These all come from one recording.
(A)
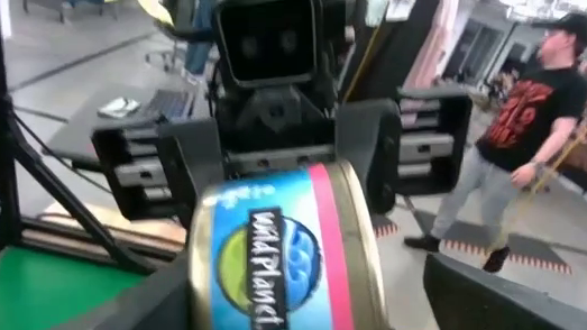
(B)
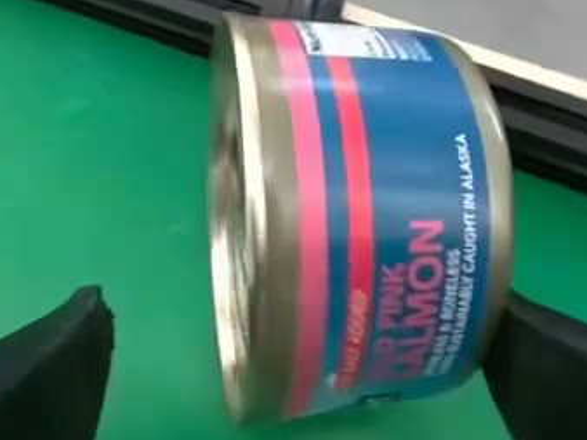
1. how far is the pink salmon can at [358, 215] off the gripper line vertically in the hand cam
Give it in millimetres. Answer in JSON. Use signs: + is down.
{"down_mm": -28}
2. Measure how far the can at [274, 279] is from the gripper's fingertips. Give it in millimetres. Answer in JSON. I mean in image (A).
{"estimate_mm": 27}
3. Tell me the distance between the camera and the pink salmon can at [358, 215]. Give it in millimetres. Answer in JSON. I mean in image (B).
{"estimate_mm": 82}
